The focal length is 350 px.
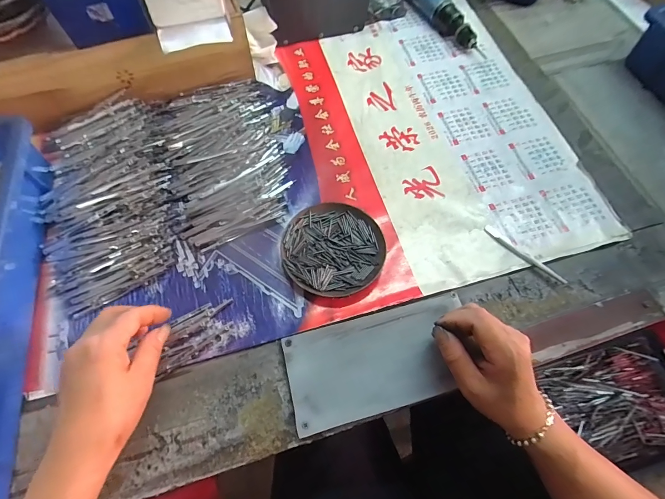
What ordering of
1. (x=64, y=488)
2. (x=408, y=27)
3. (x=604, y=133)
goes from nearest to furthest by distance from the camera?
(x=64, y=488) < (x=604, y=133) < (x=408, y=27)

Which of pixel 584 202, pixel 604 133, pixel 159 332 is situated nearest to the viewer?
pixel 159 332

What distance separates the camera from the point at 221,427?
335 mm

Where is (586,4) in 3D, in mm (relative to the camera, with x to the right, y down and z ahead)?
(476, -460, 656)

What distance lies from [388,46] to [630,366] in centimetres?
103.7

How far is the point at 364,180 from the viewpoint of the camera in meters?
0.462

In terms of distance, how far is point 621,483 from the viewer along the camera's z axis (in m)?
0.318

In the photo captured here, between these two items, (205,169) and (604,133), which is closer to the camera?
(205,169)

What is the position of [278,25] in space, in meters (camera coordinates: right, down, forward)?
(-0.083, -0.345, 0.541)

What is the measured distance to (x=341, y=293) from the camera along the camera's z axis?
14.87 inches

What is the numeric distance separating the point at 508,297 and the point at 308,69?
43.8cm

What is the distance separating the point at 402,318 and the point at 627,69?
1.939 ft

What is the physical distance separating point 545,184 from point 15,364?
641 mm

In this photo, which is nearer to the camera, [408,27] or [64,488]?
[64,488]

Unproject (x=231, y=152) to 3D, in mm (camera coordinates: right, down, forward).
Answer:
(-129, -124, 450)

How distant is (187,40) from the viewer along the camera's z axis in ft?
1.430

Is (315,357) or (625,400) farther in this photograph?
(625,400)

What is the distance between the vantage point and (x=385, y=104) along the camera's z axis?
1.718 feet

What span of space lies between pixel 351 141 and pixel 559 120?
338 mm

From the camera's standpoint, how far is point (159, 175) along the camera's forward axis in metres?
0.443

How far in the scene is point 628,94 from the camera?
0.567 m

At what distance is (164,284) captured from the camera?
0.399 metres

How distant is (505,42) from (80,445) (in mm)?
778
